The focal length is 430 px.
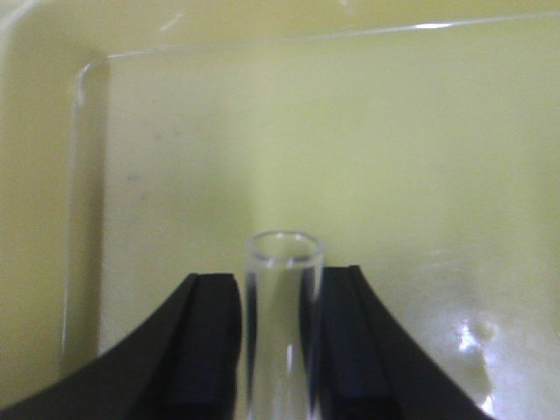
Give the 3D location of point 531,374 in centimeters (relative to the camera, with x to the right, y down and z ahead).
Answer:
(8.6, 5.9, 14.3)

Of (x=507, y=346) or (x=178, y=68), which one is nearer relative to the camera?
(x=507, y=346)

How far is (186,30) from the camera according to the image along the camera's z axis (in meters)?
0.16

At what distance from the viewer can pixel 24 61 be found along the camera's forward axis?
0.516 ft

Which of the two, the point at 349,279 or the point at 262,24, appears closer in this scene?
the point at 349,279

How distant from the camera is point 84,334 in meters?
0.16

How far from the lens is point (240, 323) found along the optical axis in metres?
0.10

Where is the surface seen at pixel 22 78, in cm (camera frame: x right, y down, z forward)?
(-9.1, -4.2, 15.8)

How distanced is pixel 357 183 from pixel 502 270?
58 millimetres

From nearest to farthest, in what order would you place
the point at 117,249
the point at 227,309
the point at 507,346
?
the point at 227,309
the point at 507,346
the point at 117,249

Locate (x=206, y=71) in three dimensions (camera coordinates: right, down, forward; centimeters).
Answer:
(-2.7, -5.0, 17.7)

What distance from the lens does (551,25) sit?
0.531 feet

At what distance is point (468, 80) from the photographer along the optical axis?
164mm

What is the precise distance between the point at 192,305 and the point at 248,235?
2.79 inches

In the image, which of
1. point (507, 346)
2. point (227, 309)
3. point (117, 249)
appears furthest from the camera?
point (117, 249)

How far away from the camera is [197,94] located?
0.18 metres

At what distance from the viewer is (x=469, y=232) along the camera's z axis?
15.4 cm

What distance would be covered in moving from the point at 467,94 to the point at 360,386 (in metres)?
0.13

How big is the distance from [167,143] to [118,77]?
3.6cm

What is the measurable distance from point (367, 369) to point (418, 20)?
0.14 metres

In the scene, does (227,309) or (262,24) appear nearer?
(227,309)

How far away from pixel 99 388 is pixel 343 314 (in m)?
0.05

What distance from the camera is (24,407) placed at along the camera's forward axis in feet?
0.20
